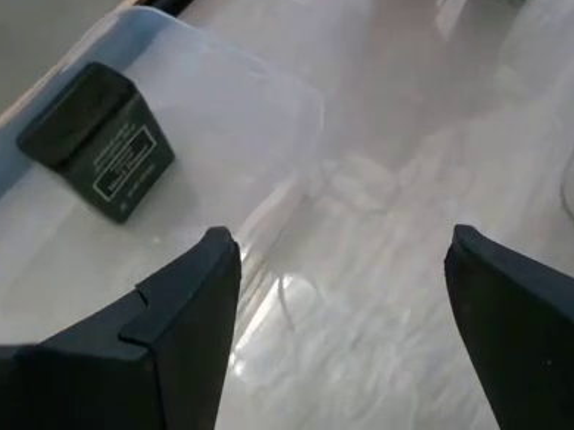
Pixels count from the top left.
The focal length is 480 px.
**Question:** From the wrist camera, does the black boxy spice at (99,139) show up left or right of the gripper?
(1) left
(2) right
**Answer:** 1

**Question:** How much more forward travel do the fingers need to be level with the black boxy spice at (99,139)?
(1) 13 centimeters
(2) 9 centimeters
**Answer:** 1

